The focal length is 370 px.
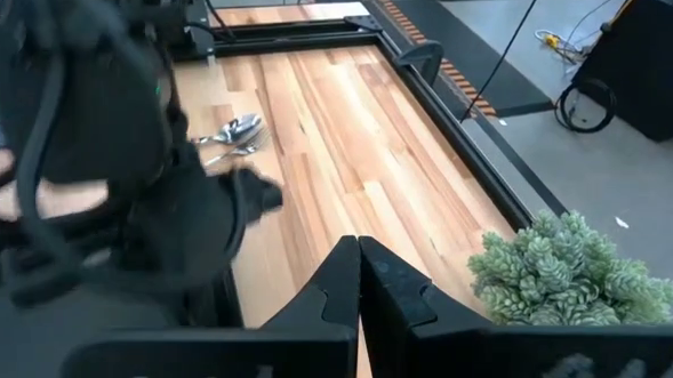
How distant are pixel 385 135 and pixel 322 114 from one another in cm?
9.9

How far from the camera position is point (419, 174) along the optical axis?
499 mm

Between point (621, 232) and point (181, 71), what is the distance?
5.841 ft

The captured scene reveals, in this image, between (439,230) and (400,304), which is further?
(439,230)

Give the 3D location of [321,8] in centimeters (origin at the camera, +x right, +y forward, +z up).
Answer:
(-3.1, 76.2, 37.5)

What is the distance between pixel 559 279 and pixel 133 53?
298mm

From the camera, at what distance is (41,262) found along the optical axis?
0.20 meters

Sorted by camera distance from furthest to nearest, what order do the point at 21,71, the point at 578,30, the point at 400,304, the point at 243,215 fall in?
the point at 578,30 → the point at 243,215 → the point at 21,71 → the point at 400,304

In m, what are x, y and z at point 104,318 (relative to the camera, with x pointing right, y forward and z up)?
(-0.212, 0.329, -0.118)

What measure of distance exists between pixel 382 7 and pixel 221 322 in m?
2.82

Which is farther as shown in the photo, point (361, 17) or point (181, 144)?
point (361, 17)

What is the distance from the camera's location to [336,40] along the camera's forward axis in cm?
68.4

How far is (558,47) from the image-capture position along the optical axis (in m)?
2.58

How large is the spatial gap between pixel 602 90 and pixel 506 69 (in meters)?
0.57

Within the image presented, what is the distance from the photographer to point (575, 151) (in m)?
1.88

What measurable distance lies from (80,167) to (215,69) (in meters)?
0.50

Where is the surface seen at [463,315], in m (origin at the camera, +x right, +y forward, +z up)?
(0.021, 0.063, -0.022)

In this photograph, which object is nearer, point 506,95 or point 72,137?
point 72,137

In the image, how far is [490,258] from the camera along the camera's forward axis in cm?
30.4

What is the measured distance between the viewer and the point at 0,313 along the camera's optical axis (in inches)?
12.62

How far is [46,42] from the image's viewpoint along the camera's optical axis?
0.14 meters

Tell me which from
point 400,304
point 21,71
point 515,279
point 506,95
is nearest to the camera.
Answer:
point 400,304

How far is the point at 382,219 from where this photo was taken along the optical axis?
442mm
